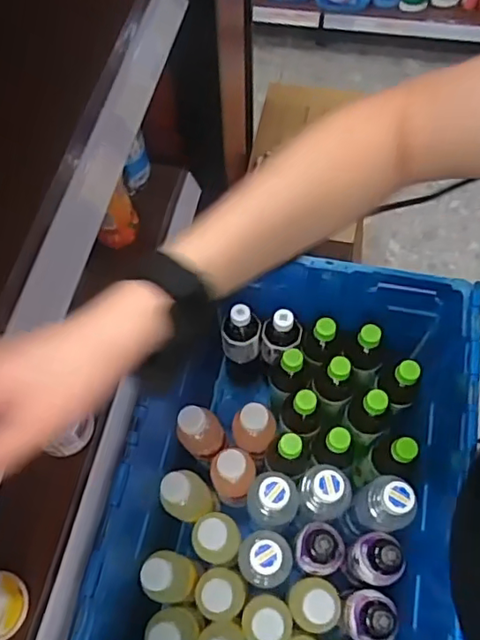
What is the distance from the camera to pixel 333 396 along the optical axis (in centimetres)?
84.0

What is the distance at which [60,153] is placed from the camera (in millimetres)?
911

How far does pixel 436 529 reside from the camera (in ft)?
2.373

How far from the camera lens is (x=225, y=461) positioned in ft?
2.434

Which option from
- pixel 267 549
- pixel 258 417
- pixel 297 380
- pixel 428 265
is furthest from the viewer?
pixel 428 265

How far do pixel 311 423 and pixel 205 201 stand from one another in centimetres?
37.9

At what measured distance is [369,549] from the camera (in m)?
0.717

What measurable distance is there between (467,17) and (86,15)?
1554 millimetres

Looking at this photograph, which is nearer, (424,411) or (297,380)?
(424,411)

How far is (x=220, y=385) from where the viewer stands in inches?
39.38

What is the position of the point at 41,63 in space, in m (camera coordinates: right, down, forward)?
(-0.269, -0.346, 0.761)

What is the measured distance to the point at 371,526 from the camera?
762mm

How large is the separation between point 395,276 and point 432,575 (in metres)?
0.400

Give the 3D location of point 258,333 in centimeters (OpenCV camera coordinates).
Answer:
(3.0, 2.3, 89.1)

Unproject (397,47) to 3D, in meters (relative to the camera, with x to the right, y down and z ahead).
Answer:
(0.510, -0.880, 1.870)

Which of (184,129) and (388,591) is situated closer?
(388,591)

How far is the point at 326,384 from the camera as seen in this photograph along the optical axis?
842 millimetres

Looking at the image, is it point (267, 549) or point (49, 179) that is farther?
point (49, 179)

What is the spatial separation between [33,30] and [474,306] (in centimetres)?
67.2

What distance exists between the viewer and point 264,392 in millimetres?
1019

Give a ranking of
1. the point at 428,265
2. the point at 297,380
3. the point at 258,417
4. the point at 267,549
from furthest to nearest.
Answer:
the point at 428,265, the point at 297,380, the point at 258,417, the point at 267,549

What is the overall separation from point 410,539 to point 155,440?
45.5 cm

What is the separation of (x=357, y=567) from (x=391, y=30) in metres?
1.696
